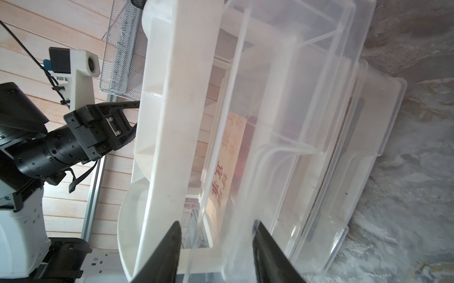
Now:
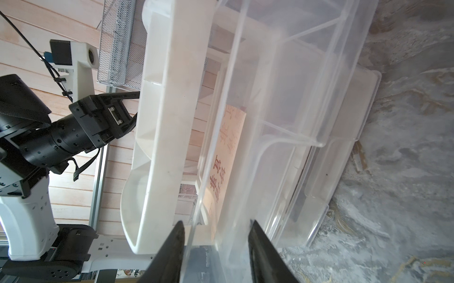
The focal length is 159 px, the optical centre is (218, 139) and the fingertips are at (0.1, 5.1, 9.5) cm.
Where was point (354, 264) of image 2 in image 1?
[363, 272]
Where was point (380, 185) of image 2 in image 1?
[385, 190]
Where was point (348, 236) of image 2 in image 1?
[355, 244]
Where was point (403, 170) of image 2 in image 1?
[406, 175]
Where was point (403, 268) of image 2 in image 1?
[414, 274]
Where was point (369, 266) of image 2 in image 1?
[379, 273]
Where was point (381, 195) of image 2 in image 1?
[386, 201]
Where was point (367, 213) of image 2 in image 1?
[373, 219]
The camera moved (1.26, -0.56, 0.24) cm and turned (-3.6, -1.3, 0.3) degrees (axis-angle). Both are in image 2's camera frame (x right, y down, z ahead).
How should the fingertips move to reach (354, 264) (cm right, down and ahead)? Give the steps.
In image 1: (363, 272)
Lens distortion: small
Without the rotation = (363, 272) rotated by (3.6, 1.3, -0.3) degrees = (363, 258)
Disparity in x = 363 - 354 = 9 px, too small to triangulate
Estimated depth ≈ 18.0 cm
Right of the camera ≈ 15.5 cm
Down from the camera ≈ 13.2 cm
Offset = (right, down, depth) - fingertips = (15.5, 13.2, 18.0) - (0.1, 5.1, 9.5) = (15.4, 8.1, 8.5) cm
Between the fingers? no
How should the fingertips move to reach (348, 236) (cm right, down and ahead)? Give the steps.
In image 1: (355, 244)
Lens distortion: small
Without the rotation = (355, 244) rotated by (3.6, 1.3, -0.3) degrees = (356, 231)
Disparity in x = 356 - 348 = 8 px, too small to triangulate
Estimated depth ≈ 19.0 cm
Right of the camera ≈ 15.6 cm
Down from the camera ≈ 10.9 cm
Offset = (right, down, depth) - fingertips = (15.6, 10.9, 19.0) - (0.1, 5.1, 9.5) = (15.5, 5.8, 9.5) cm
Between the fingers? no
